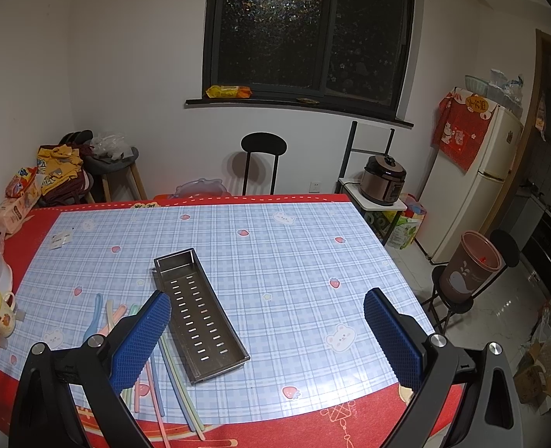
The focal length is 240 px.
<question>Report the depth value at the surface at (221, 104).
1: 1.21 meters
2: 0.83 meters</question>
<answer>1</answer>
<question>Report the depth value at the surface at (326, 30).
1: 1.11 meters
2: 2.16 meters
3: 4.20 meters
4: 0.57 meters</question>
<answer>1</answer>
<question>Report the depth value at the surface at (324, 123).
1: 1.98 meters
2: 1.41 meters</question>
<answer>2</answer>
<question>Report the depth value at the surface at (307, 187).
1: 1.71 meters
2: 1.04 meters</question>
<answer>1</answer>
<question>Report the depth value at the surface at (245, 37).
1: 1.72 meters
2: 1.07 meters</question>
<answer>2</answer>
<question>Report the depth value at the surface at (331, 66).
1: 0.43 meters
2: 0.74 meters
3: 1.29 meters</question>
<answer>3</answer>
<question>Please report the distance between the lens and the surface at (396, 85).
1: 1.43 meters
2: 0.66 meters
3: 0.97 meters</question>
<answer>1</answer>
